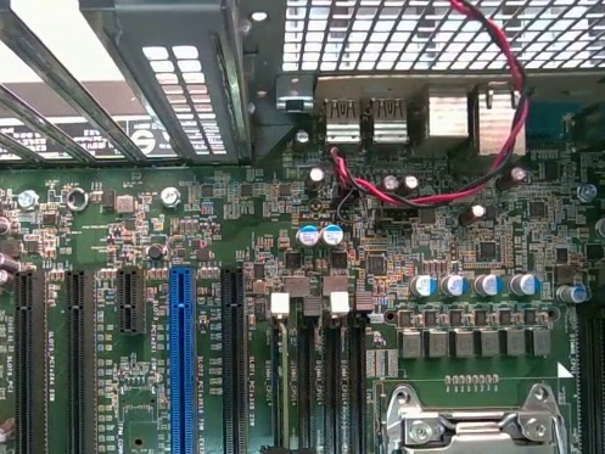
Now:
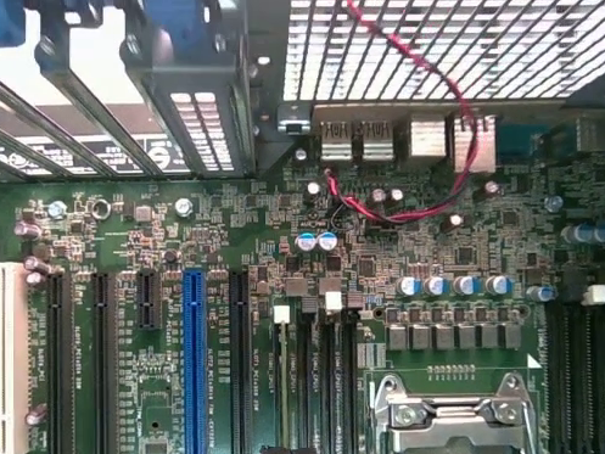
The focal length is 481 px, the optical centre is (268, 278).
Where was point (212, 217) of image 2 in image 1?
[202, 208]
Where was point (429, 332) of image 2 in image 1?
[446, 338]
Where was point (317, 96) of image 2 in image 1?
[321, 67]
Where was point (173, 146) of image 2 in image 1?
[158, 127]
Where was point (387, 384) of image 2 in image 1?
[400, 395]
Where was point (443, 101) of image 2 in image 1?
[467, 72]
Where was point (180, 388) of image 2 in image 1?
[166, 401]
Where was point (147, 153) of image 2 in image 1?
[130, 137]
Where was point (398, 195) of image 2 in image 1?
[413, 182]
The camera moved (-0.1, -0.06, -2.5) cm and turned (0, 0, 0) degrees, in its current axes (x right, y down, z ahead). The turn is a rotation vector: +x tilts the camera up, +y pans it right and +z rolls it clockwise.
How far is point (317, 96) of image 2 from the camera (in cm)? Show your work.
In image 1: (321, 67)
Lens distortion: small
With the camera's turn undone = (321, 67) rotated by (0, 0, 0) degrees = (321, 67)
Disparity in y = 67 - 96 = -29 px
Pixels from centre = 67 - 278 = -211 px
Depth = (focal length × move down - pixels from centre × move ahead) / disparity = (481 × (-0.06) - (-211) × (-2.5)) / (-29) = (-28.86 - 527.5) / (-29) = -556.36 / (-29) = 19.2 cm
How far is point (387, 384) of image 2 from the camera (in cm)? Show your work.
In image 1: (400, 395)
Lens distortion: small
With the camera's turn undone = (400, 395) rotated by (0, 0, 0) degrees = (400, 395)
Disparity in x = 400 - 387 = 13 px
Pixels from centre = 400 - 268 = 132 px
Depth = (focal length × move right - pixels from centre × move ahead) / disparity = (481 × (-0.1) - 132 × (-2.5)) / 13 = (-48.1 - (-330)) / 13 = 281.9 / 13 = 21.7 cm
